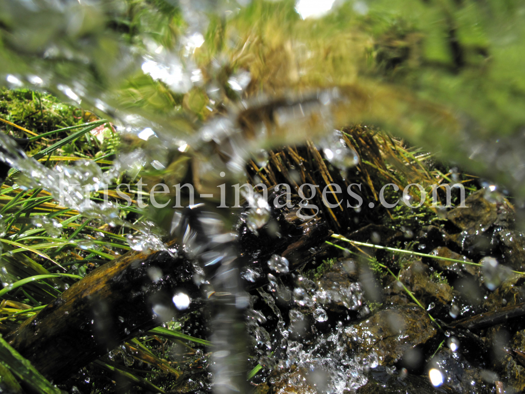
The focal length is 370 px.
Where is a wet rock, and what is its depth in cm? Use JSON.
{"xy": [390, 333], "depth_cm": 49.0}
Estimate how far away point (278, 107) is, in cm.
31.5
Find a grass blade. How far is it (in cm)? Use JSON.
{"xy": [177, 335], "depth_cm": 43.8}
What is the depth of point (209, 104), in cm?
32.1
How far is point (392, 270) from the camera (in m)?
0.611
